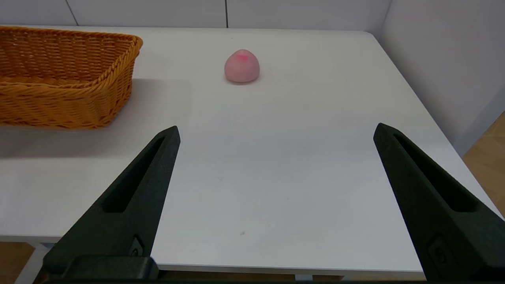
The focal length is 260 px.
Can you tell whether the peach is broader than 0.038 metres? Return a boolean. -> true
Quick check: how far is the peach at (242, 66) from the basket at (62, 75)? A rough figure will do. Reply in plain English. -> My estimate is 0.33 metres.
